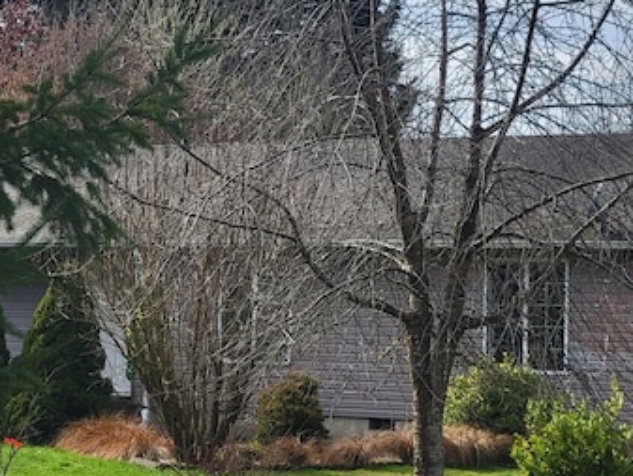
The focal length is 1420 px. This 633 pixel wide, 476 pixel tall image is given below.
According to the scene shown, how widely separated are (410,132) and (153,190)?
521 centimetres

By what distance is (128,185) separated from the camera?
50.5 feet

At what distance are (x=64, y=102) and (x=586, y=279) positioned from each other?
5721 mm

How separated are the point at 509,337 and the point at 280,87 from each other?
2497 mm

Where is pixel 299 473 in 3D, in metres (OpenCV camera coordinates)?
(-0.19, 2.69, 16.37)

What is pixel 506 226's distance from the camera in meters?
10.1

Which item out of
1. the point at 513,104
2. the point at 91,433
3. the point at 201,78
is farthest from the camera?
the point at 91,433

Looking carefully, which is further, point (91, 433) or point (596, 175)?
point (91, 433)

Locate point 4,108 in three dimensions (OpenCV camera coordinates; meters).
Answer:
(-1.30, -0.54, 5.91)

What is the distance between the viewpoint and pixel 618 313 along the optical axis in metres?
11.9

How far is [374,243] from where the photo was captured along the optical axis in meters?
10.4

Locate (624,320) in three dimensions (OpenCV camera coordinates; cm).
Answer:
(269, 72, 1240)

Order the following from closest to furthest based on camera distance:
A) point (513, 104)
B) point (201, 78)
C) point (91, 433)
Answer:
point (513, 104), point (201, 78), point (91, 433)

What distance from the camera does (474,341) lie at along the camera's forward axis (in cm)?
1136

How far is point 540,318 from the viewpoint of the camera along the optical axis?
1034cm

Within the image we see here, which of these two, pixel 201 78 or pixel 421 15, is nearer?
pixel 421 15

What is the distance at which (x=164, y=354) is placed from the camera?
1629 cm

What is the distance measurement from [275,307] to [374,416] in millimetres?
9026

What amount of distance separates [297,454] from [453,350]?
264 inches

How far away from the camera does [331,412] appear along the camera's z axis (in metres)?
19.2

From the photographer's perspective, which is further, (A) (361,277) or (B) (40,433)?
(B) (40,433)

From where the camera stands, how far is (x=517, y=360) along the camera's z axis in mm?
11104

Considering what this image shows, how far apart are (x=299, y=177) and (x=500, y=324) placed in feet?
6.03
